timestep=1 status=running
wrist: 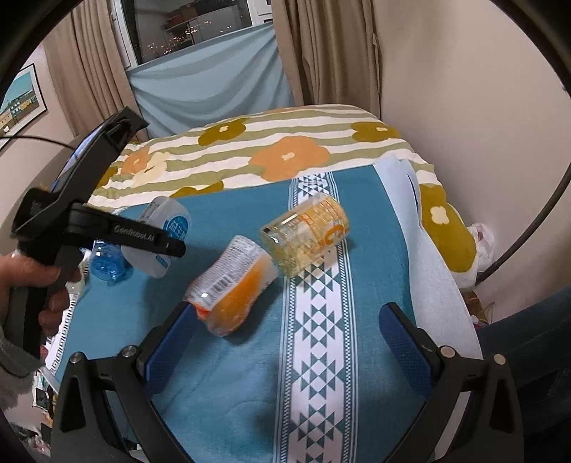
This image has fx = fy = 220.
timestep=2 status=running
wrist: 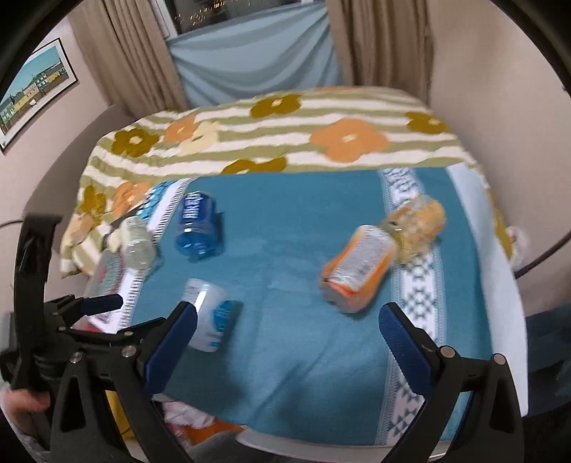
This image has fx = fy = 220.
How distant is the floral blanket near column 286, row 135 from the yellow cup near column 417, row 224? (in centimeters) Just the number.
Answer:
71.2
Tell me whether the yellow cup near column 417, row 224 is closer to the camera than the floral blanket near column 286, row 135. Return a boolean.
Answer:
True
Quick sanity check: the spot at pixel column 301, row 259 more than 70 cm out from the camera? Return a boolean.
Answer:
False
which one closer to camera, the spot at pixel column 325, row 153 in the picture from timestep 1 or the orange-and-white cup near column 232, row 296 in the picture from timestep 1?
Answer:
orange-and-white cup near column 232, row 296 in the picture from timestep 1
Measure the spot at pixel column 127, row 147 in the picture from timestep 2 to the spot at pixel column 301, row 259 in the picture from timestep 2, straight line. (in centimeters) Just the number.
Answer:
127.6
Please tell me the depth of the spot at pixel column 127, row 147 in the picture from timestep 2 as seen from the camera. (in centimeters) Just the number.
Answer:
93.3
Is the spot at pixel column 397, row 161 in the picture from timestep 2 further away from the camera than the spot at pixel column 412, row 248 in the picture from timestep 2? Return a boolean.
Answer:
True
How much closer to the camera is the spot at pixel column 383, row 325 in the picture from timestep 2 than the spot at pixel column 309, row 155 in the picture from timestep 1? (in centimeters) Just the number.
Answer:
62.4
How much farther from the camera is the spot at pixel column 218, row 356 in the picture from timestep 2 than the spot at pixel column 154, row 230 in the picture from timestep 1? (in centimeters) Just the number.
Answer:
9.7
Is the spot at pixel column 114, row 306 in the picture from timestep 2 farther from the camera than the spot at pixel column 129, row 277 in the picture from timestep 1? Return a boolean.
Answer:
False
